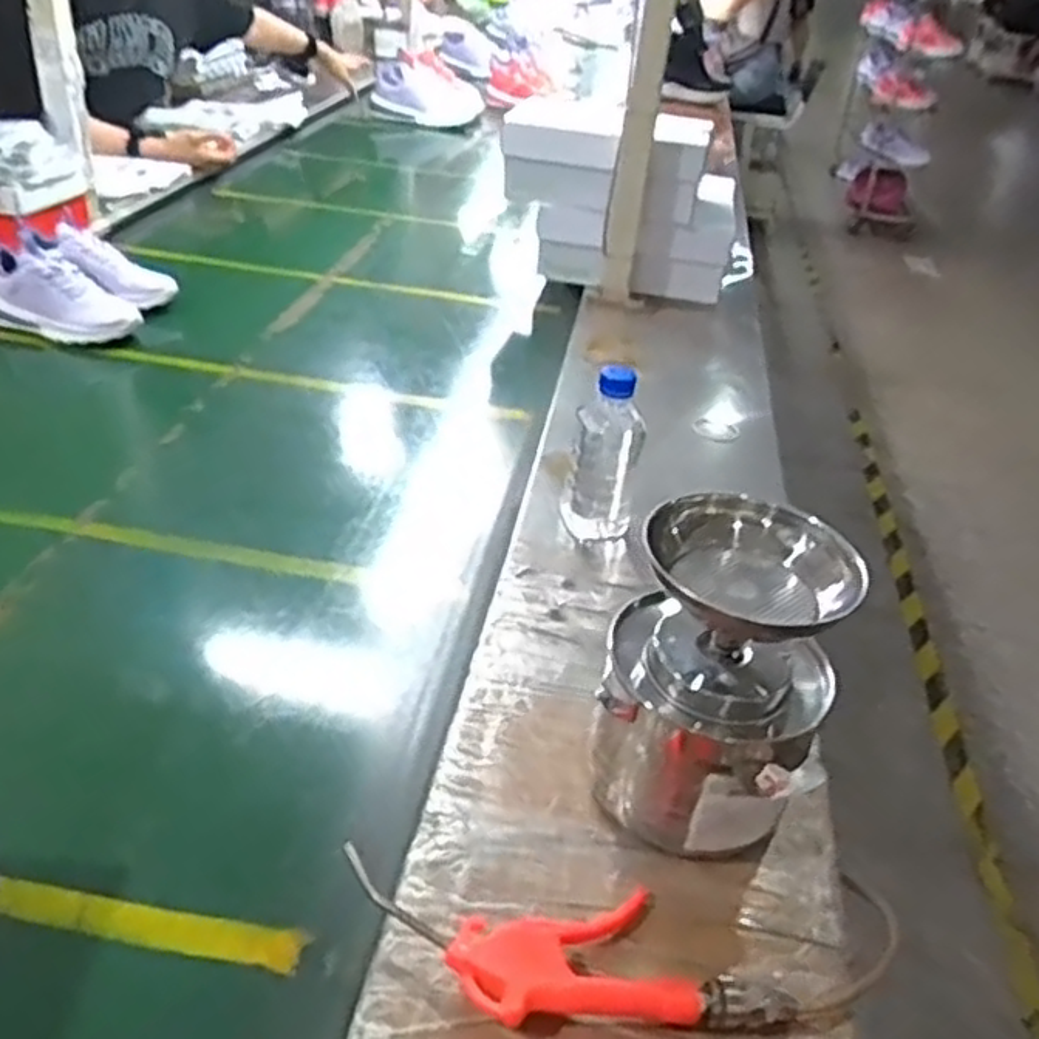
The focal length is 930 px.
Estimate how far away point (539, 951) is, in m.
0.501
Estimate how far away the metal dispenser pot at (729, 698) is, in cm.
58.1
